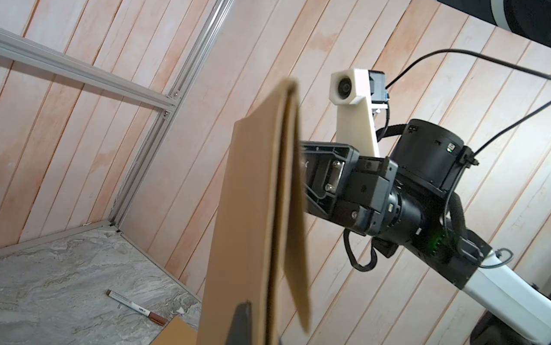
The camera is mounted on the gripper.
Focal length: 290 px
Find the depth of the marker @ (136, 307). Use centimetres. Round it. Around 61 cm.
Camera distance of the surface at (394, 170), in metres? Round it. The camera is 0.27 m from the surface at (394, 170).
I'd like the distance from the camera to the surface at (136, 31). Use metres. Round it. I'd say 0.60 m.
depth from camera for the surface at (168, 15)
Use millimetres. It's about 655 mm away.
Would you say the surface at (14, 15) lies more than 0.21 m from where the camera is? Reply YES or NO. YES.
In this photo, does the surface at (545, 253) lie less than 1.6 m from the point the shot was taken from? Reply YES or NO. YES.
